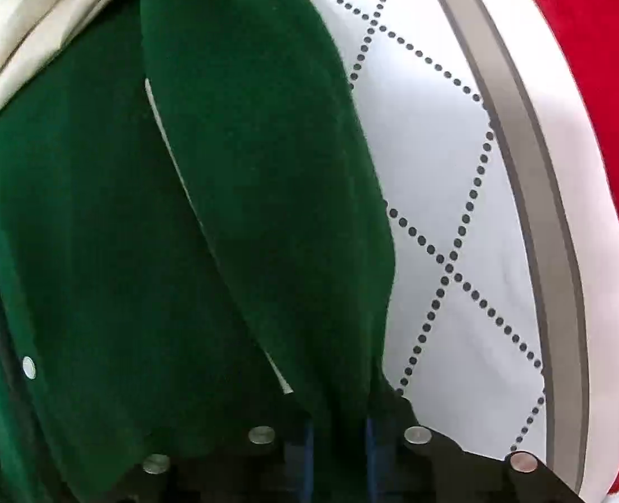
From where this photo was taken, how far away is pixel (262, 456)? 7.5 centimetres
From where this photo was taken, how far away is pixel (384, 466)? 6.8 centimetres
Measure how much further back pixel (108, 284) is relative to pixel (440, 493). 7.7 centimetres
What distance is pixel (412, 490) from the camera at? 6.1 centimetres
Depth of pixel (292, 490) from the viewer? 6.6 centimetres
